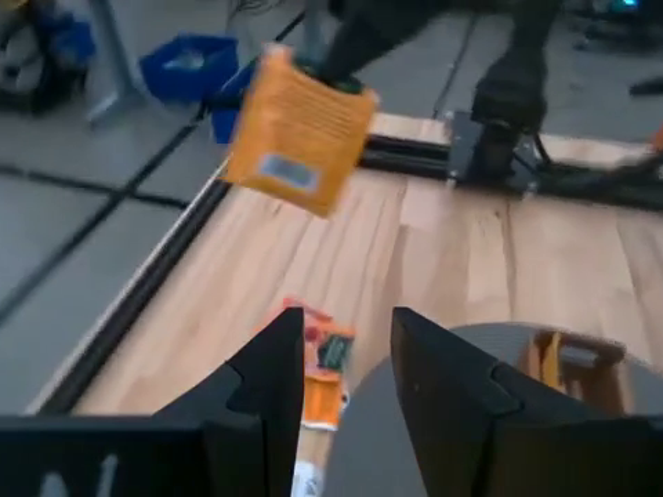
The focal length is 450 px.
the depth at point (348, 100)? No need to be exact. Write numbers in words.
two hundred fifty-one millimetres
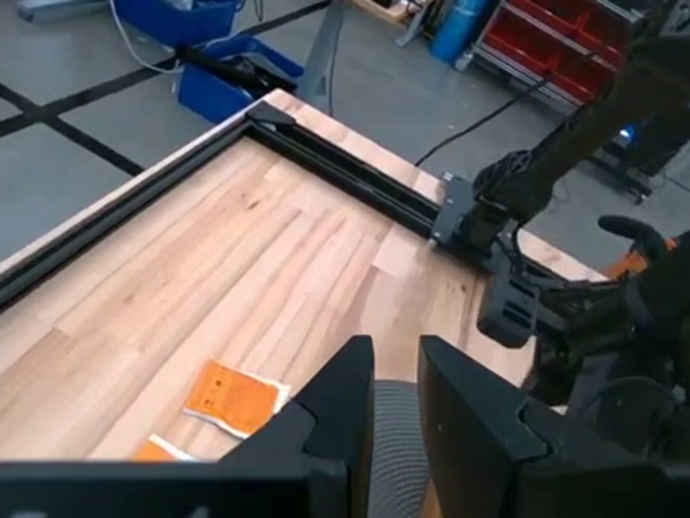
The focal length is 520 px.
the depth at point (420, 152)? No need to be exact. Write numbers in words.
two thousand nine hundred eighty-three millimetres
